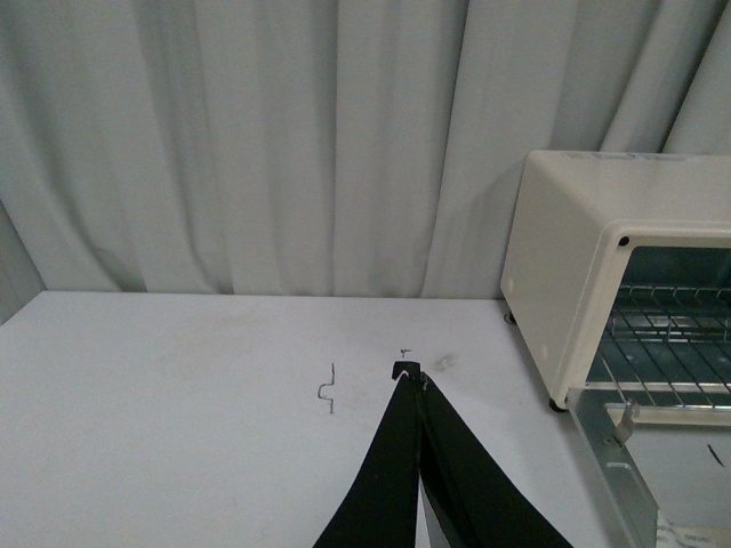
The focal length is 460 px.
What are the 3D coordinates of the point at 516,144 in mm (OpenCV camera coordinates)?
(158, -142, 472)

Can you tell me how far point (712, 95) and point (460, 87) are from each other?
0.813 ft

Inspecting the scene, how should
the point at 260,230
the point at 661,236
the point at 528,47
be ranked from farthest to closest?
the point at 260,230, the point at 528,47, the point at 661,236

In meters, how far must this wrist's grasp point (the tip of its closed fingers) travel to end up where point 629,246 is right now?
0.287

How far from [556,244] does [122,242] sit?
0.491m

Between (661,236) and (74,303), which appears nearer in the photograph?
(661,236)

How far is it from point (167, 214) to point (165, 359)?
0.162 m

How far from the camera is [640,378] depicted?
0.411 meters

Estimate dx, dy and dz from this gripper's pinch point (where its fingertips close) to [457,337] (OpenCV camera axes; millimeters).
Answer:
(97, 44, 423)

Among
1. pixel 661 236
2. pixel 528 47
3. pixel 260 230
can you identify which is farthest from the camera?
pixel 260 230

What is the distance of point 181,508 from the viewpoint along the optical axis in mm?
346

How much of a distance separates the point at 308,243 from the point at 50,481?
332 millimetres

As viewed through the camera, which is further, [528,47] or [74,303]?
[74,303]

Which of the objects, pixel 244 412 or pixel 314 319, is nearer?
pixel 244 412

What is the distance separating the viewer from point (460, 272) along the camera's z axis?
56.2 cm

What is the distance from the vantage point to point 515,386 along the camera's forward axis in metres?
0.456

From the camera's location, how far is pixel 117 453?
0.389 meters

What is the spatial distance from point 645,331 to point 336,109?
0.394 metres

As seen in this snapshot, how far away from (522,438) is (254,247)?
355mm

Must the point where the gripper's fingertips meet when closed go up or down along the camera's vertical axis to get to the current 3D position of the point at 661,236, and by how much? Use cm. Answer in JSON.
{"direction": "up", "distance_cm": 5.2}

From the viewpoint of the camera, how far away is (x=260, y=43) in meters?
0.422

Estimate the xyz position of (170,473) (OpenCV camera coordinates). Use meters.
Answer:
(-0.160, 0.159, 0.373)

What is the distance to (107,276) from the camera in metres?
0.585

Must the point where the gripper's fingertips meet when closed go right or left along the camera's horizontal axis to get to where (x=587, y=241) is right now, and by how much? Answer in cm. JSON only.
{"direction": "right", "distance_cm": 16.2}

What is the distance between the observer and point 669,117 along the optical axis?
47.7 cm

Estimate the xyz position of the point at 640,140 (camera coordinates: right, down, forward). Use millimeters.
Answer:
(294, -149, 483)

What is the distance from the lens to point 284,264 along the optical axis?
563 millimetres
